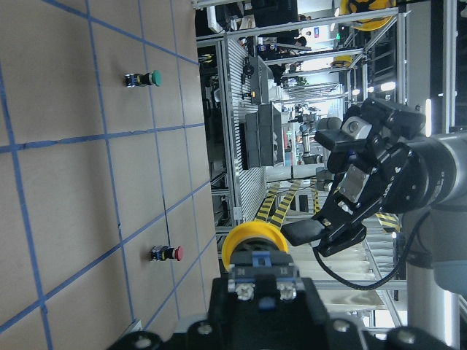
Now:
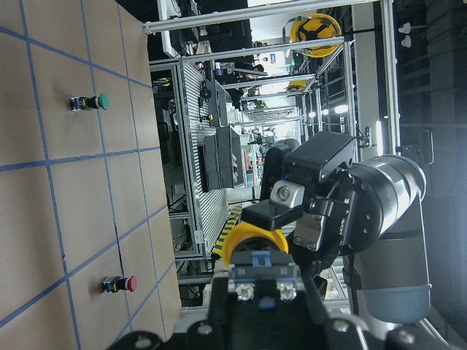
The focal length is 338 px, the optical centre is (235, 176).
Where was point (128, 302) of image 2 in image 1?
[173, 271]
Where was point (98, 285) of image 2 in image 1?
[148, 253]
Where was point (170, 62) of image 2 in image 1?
[215, 38]
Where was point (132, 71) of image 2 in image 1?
[180, 47]
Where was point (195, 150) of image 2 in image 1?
[237, 127]
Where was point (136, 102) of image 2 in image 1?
[184, 79]
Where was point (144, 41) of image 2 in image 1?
[192, 16]
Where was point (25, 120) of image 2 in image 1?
[87, 96]
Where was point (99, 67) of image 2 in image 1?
[151, 44]
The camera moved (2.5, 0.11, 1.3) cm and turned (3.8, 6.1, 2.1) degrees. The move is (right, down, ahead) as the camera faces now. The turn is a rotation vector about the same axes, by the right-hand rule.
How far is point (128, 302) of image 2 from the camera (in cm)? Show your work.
Same point in image 1: (173, 271)
Lens distortion: small
Corrected for the turn = (173, 271) rotated by (-3.8, -6.1, -2.1) degrees = (137, 302)
Disparity in x = 137 - 128 = 9 px, too small to triangulate
Depth ≈ 97.6 cm
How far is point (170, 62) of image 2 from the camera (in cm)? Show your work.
Same point in image 1: (215, 38)
Lens distortion: small
Corrected for the turn = (215, 38) rotated by (-3.8, -6.1, -2.1) degrees = (175, 63)
Disparity in x = 175 - 170 = 5 px, too small to triangulate
Depth ≈ 195.8 cm
